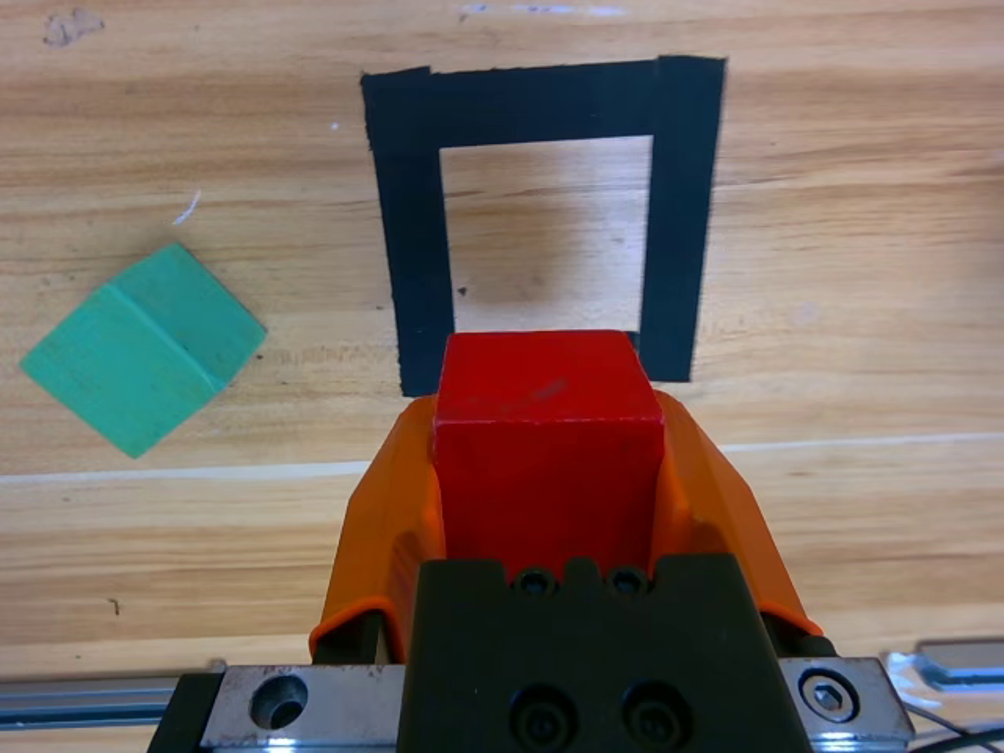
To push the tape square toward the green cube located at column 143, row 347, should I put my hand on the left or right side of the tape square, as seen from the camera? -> right
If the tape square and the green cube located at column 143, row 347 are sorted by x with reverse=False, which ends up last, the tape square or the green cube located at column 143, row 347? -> the tape square
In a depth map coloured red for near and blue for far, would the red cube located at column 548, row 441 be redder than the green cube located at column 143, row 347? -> yes
